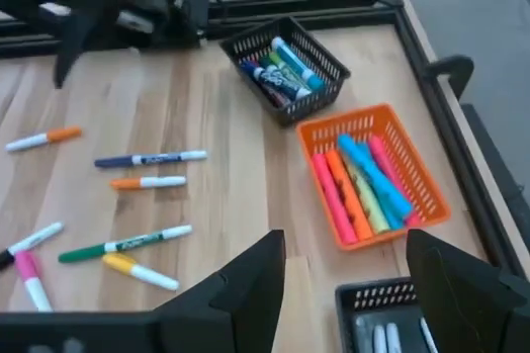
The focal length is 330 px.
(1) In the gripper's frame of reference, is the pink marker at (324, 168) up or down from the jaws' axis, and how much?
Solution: 6.2 cm down
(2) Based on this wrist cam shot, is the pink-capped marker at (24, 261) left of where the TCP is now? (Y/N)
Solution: Y
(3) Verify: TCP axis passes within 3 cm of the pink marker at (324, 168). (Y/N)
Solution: N
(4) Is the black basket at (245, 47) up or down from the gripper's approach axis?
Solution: up
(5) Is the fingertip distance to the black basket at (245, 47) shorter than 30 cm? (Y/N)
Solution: N
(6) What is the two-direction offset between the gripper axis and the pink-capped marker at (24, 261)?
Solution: 31.0 cm to the left, 13.8 cm down
